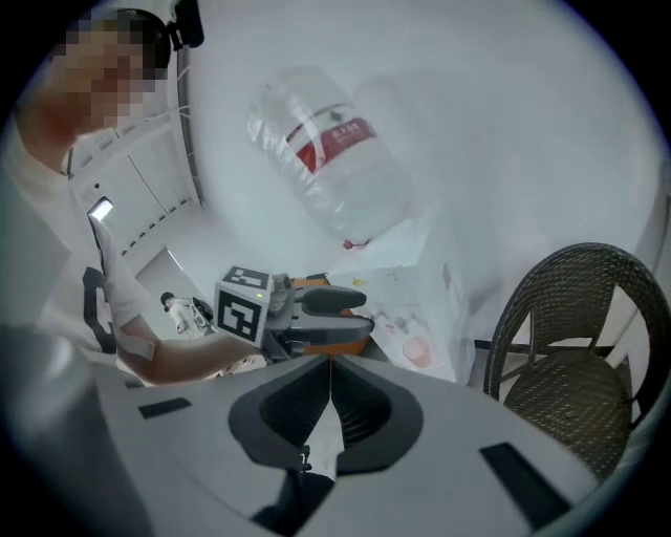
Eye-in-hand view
What's the depth of the surface at (263, 195) in this frame? Use cm. Leave out the unit.
101.9

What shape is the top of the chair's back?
The top of the chair's back is a rounded arch.

Looking at this photo, what's the depth of the surface at (330, 169)? Use cm. Leave out the unit.
28.1

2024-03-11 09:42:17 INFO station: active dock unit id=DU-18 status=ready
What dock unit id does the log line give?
The id is DU-18.

If you measured straight from the spot @ (424, 277) to the spot @ (417, 349) with a ruler, what would you get? Use cm. Leave out the unit.
31.6

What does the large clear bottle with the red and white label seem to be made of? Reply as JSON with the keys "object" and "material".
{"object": "large clear bottle", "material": "plastic"}

Please tell me the depth of the spot @ (424, 277) as seen from the camera. Use cm. Leave out the unit.
27.3

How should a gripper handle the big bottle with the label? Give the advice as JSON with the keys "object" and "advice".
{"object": "big labelled bottle", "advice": "Grip it gently and steadily, because its thin walls could crumple if squeezed hard."}

